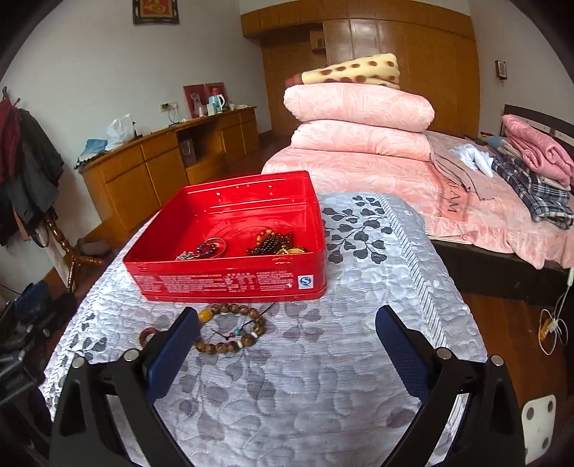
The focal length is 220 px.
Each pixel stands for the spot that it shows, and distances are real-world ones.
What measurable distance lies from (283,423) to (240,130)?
8.961ft

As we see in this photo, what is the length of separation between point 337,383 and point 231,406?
0.094 metres

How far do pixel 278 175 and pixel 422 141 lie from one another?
74.5 cm

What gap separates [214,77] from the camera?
221.7 centimetres

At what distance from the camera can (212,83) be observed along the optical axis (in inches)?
87.46

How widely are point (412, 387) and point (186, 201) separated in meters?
0.437

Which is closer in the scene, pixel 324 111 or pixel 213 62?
pixel 324 111

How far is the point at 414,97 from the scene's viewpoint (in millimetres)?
643

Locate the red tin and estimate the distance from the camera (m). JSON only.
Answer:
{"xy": [230, 248], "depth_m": 0.327}

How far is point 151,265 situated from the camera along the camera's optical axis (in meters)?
0.210

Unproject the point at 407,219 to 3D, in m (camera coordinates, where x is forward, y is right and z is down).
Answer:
(0.343, 0.209, -0.045)

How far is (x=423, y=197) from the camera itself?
637 millimetres

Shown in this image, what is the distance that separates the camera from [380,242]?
30.1 cm

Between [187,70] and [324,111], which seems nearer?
[324,111]

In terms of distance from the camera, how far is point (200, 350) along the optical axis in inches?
7.46

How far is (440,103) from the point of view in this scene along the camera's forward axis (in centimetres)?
205.8

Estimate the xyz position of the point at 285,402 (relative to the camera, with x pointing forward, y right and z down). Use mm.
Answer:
(150, -1, 131)
